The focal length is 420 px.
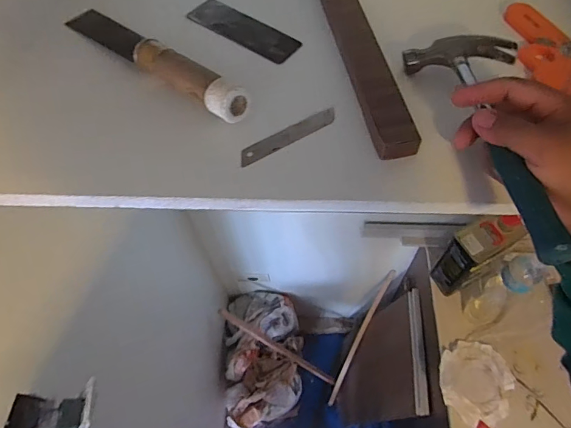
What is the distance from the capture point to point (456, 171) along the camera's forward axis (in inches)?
13.88

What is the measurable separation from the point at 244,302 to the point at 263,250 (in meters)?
0.403

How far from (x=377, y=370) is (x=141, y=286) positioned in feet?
3.062

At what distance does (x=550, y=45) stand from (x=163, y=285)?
3.289ft

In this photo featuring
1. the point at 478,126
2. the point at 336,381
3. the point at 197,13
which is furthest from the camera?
the point at 336,381

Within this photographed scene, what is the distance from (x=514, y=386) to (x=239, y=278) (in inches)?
37.04

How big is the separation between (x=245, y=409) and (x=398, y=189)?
4.556ft

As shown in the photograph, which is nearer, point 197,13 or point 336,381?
point 197,13

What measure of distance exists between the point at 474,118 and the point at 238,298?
1.541m

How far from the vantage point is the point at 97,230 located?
2.435 feet

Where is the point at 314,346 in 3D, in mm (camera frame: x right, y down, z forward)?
(138, 597, 1950)

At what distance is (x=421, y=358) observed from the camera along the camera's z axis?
1192mm

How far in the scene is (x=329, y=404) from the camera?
1814 mm

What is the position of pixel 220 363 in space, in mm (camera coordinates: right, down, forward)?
(-230, 543, 1613)

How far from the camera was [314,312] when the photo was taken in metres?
1.899

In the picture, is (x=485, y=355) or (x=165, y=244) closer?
(x=485, y=355)

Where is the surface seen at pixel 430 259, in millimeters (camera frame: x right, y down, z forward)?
(414, 126, 1163)

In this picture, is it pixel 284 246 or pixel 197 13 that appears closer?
pixel 197 13

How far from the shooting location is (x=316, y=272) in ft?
4.946

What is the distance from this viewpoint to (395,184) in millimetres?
420

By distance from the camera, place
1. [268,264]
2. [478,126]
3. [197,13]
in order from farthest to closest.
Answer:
[268,264] > [197,13] > [478,126]

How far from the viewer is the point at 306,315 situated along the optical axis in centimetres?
191.5

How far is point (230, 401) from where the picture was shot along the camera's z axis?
1.595 metres
